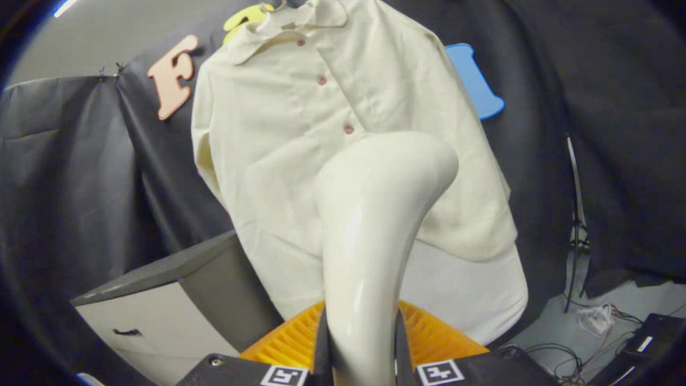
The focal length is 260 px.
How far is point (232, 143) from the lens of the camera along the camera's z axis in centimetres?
35.0

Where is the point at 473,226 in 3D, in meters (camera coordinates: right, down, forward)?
(0.183, 0.054, 0.324)

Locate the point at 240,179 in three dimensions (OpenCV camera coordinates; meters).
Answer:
(-0.148, -0.022, 0.347)

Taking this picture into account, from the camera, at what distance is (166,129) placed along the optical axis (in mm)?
693

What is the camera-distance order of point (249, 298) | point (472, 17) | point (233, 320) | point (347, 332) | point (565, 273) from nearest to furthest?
1. point (347, 332)
2. point (233, 320)
3. point (249, 298)
4. point (472, 17)
5. point (565, 273)

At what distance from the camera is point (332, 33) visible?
335mm

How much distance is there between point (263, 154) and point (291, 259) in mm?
171

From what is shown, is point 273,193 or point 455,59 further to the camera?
point 455,59

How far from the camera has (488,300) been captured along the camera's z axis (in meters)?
0.332

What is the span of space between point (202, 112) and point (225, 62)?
0.109m

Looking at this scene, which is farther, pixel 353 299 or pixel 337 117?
pixel 337 117

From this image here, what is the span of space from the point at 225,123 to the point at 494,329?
0.602 m

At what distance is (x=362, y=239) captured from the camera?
0.375 feet

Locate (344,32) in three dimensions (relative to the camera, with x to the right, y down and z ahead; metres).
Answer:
(-0.005, -0.297, 0.335)

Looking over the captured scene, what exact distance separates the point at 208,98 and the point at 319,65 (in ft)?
0.649

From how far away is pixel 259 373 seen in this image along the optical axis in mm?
60

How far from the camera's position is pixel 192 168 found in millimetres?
720

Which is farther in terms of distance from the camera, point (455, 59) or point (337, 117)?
point (455, 59)

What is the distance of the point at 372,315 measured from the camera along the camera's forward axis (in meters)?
0.103

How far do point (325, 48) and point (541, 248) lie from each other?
97.5cm

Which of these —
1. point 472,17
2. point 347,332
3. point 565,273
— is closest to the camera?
point 347,332

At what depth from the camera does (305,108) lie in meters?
0.337

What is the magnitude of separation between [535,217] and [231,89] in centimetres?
93.9
